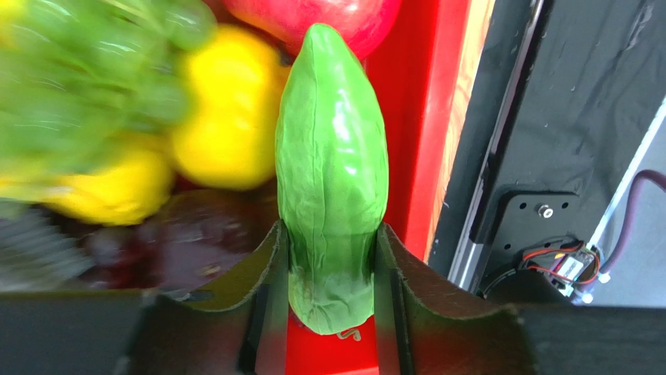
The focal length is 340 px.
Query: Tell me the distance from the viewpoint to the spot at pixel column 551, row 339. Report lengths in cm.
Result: 3.1 centimetres.
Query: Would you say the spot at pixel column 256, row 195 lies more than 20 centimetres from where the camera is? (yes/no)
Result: No.
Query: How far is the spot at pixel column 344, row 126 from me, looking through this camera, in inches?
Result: 4.2 inches.
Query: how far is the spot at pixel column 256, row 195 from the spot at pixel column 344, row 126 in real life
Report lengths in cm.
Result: 7.8 centimetres.
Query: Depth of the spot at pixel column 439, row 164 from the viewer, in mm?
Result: 159 millimetres.
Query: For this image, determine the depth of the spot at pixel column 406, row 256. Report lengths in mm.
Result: 106 millimetres.
